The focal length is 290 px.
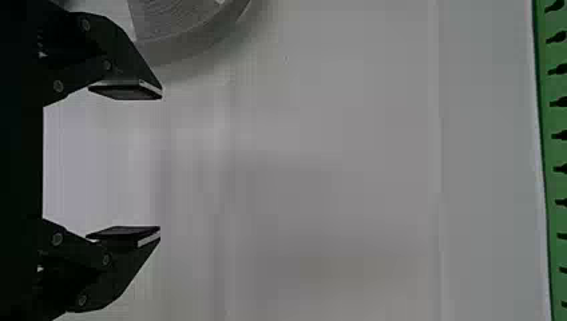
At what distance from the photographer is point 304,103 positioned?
1.081 ft

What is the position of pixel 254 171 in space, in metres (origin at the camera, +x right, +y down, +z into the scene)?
(-0.032, 0.009, 0.309)

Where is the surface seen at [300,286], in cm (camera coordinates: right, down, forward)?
(1.7, 13.7, 31.8)

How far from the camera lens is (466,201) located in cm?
39.3

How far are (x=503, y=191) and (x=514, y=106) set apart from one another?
13.2cm

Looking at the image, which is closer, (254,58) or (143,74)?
(143,74)

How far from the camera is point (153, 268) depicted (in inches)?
10.86

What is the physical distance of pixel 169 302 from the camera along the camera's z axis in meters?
0.278

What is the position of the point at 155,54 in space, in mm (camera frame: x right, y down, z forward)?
(-112, -95, 249)

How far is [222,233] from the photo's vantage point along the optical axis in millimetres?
296

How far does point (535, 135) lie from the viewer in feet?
1.454

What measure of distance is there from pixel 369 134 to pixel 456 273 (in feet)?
0.738

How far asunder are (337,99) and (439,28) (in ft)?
0.638

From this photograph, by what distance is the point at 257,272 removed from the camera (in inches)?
11.99

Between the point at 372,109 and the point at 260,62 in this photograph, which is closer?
the point at 260,62

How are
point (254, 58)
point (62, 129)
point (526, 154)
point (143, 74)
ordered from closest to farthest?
1. point (143, 74)
2. point (62, 129)
3. point (254, 58)
4. point (526, 154)

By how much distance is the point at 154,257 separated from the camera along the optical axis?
277 mm

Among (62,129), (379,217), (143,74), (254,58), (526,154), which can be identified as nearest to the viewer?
(143,74)

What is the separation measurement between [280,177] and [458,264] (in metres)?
0.275

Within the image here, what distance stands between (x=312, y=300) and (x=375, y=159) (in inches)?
7.06

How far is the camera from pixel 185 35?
25.3cm

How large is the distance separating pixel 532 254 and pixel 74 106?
2.035ft

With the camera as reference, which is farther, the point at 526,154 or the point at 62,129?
the point at 526,154
